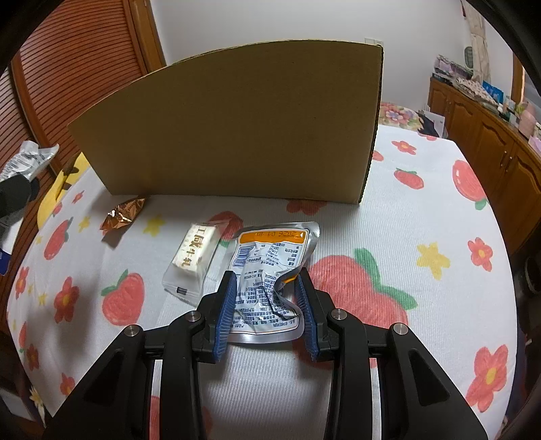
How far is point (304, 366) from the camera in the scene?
0.092 metres

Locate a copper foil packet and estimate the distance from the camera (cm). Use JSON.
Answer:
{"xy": [123, 213], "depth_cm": 17.9}

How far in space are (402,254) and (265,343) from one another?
0.363 ft

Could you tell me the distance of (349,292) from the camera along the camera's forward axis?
116 mm

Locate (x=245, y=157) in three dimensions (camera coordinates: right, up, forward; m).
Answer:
(-0.015, 0.049, 0.149)

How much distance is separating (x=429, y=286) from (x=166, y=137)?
22.4cm

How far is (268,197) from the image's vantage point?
17.8 cm

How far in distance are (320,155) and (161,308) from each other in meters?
0.153

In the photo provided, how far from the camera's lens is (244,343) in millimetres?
105

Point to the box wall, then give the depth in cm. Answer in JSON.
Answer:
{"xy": [237, 129], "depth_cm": 13.0}

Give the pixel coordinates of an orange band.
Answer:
(273, 236)

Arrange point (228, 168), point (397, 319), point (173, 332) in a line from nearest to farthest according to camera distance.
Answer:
1. point (173, 332)
2. point (397, 319)
3. point (228, 168)

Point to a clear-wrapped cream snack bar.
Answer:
(194, 257)

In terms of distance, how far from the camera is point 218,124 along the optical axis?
12.9 cm

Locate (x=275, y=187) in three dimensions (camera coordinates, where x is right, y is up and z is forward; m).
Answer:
(0.009, 0.030, 0.167)

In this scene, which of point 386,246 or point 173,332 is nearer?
point 173,332

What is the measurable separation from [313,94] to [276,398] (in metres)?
0.169

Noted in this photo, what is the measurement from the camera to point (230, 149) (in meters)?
0.145

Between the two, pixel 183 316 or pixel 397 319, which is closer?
pixel 183 316

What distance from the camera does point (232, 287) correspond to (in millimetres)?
105

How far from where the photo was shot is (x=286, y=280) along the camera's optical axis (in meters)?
0.112
